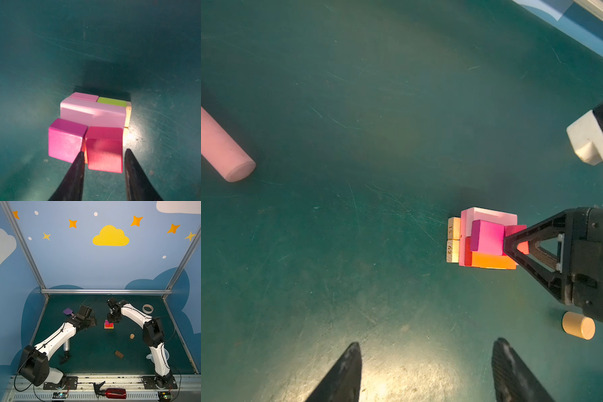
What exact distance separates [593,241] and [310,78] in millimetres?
283

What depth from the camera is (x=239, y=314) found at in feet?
0.659

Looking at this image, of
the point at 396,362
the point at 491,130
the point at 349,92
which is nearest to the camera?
the point at 396,362

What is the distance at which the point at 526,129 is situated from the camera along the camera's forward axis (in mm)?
332

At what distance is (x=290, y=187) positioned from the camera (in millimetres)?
228

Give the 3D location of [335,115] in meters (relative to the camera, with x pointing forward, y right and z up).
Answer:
(0.252, -0.068, 0.081)

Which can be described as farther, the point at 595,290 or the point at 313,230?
the point at 313,230

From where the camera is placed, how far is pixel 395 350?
0.229m

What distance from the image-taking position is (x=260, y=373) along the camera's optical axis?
0.646ft

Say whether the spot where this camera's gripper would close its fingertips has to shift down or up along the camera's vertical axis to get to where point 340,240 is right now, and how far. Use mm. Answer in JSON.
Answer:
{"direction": "up", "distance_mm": 20}

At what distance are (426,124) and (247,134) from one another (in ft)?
0.595

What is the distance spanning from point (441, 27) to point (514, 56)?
12.7cm

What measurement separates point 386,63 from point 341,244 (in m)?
0.202

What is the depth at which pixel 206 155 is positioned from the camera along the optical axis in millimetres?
196

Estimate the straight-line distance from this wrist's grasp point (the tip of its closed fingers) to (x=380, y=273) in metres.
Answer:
0.152

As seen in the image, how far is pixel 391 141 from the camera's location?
265mm

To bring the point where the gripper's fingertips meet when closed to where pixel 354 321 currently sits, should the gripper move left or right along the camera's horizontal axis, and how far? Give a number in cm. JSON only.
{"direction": "left", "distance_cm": 5.6}

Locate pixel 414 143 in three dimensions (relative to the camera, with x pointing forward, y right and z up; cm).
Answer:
(27.3, 1.6, 6.2)

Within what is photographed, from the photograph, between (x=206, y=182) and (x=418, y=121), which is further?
(x=418, y=121)

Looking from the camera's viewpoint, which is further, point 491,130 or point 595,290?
point 491,130

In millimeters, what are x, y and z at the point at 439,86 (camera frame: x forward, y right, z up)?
(297, 49, 136)

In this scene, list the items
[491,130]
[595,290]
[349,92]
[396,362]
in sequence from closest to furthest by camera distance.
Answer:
1. [595,290]
2. [396,362]
3. [349,92]
4. [491,130]

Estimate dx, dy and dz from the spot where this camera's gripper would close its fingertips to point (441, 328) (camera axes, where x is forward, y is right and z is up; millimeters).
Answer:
(156, 36, -80)

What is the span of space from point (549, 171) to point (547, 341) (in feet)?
0.771

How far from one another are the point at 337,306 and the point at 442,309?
0.377ft

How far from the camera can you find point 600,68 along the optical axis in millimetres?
409

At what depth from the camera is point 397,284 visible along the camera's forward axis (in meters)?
0.241
